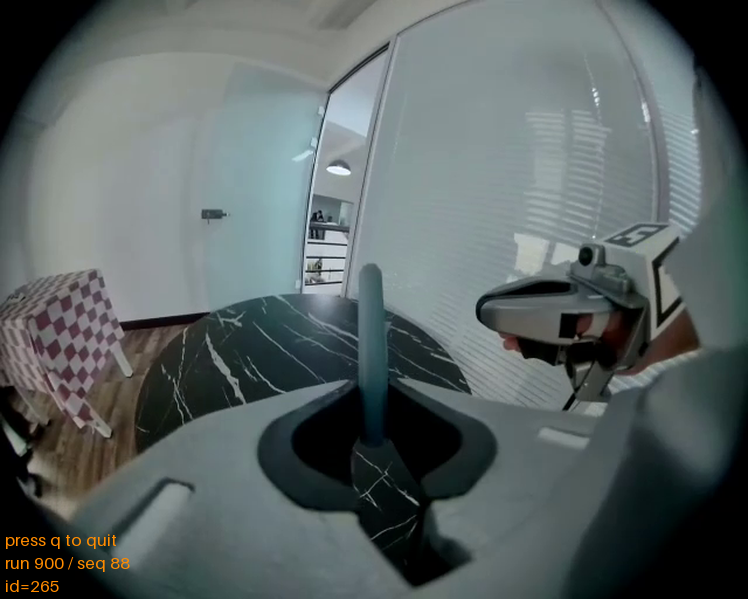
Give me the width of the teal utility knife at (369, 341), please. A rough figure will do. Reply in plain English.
Maybe 2 centimeters.
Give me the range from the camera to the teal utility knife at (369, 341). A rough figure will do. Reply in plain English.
The teal utility knife at (369, 341) sits about 11 centimeters away.
